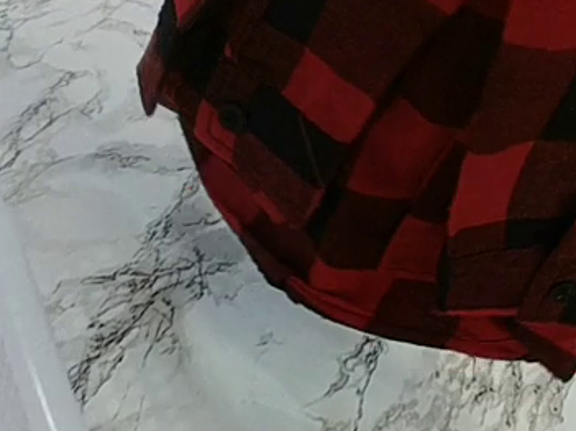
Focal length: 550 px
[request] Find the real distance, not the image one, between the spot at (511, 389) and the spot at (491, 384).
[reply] about 1.8cm
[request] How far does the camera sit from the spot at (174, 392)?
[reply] about 29.1cm
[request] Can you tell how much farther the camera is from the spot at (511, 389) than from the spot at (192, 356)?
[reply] about 4.7cm
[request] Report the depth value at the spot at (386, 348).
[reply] about 34.8cm
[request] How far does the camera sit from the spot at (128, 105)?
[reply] about 42.1cm
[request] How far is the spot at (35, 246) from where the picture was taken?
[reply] about 32.2cm
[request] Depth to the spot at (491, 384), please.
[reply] about 35.2cm
